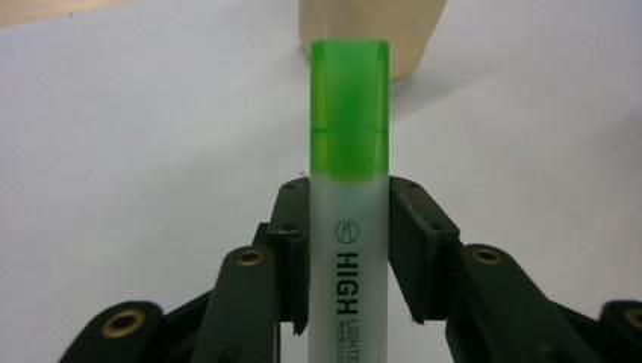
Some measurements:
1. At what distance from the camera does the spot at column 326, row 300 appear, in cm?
The depth is 8.6 cm.
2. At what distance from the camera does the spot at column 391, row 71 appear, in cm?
The depth is 24.9 cm.
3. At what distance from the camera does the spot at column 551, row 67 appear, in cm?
The depth is 30.4 cm.
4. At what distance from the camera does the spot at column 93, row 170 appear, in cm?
The depth is 20.3 cm.
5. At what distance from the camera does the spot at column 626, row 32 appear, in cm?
The depth is 34.7 cm.
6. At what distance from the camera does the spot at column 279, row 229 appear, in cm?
The depth is 7.3 cm.
